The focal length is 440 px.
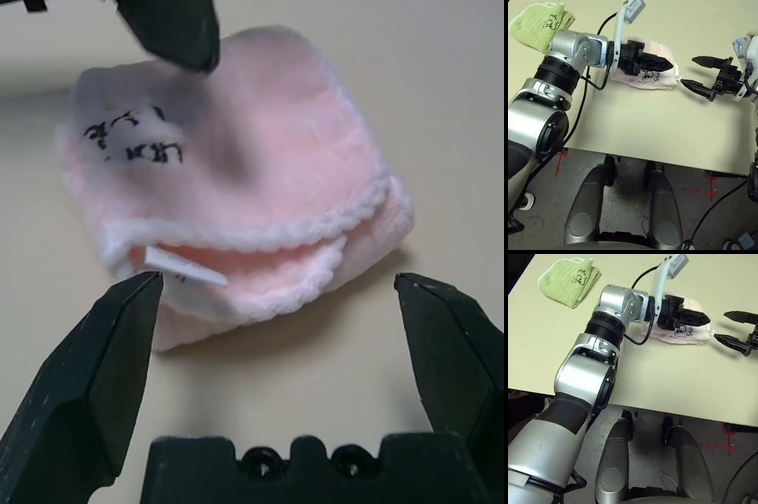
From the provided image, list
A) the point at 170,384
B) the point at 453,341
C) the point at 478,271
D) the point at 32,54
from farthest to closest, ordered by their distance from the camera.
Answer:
1. the point at 32,54
2. the point at 478,271
3. the point at 170,384
4. the point at 453,341

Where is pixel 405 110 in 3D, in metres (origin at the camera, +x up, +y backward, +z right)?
(0.099, -0.313, 0.108)

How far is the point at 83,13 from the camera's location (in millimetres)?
368

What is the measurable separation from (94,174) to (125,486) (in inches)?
4.43

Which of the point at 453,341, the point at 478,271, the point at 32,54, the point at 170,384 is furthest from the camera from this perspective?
the point at 32,54

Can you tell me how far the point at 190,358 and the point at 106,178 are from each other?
3.05 inches

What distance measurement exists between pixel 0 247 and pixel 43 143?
3.10 inches

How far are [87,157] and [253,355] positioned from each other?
0.340ft

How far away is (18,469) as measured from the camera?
0.205 ft

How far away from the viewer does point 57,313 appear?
0.557 feet

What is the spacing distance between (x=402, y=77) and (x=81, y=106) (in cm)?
25.9

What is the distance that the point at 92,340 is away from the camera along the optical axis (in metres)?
0.088

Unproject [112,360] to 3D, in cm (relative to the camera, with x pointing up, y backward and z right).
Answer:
(-2.2, -8.8, -2.8)

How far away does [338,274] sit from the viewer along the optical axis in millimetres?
186

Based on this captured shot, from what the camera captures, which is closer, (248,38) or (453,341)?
(453,341)

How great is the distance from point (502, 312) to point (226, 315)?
4.95 inches

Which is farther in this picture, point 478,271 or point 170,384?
point 478,271

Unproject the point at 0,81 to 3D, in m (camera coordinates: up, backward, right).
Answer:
(0.113, -0.281, -0.166)

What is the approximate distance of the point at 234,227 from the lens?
16.9 centimetres

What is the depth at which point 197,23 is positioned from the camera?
6.01 inches

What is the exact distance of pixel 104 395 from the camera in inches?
3.20

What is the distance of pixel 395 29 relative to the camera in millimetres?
420

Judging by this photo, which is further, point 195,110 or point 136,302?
point 195,110
